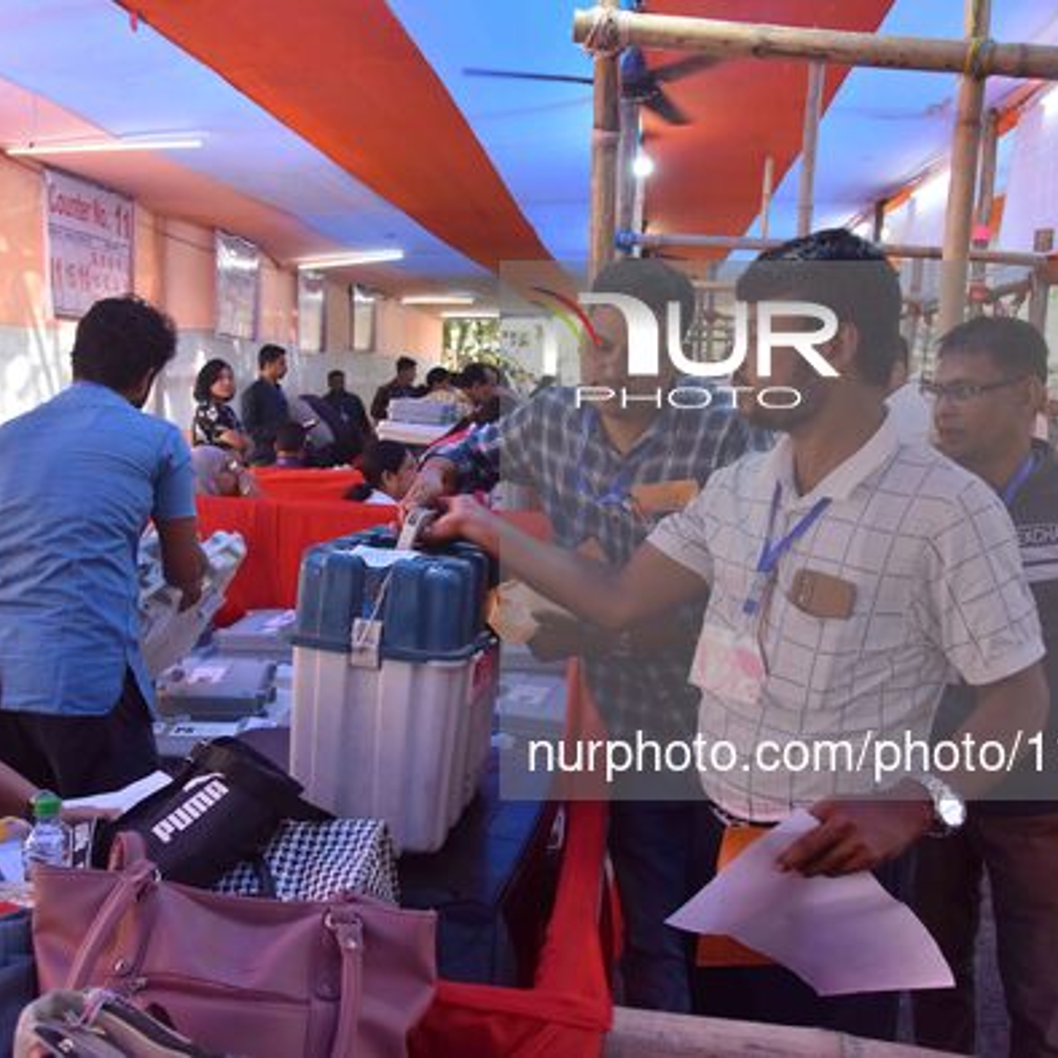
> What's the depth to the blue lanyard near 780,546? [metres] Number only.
1.55
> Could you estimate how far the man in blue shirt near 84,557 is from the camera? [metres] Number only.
2.33
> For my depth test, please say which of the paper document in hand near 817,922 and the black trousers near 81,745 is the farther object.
black trousers
